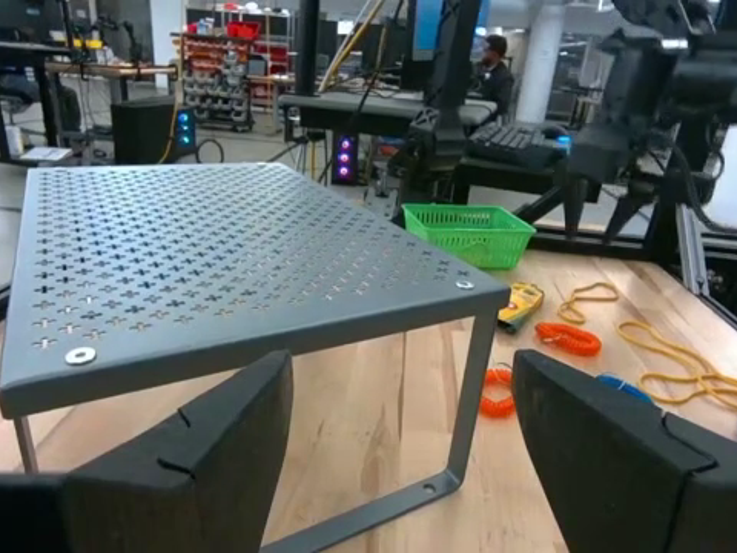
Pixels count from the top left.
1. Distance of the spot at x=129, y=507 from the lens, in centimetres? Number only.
4.4
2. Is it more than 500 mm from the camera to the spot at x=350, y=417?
No
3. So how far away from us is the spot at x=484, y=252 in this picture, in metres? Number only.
0.630
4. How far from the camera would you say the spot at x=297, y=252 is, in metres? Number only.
0.256
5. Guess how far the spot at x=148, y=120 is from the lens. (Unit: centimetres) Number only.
340.5
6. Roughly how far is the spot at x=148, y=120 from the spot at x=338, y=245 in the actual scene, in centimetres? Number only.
363.4
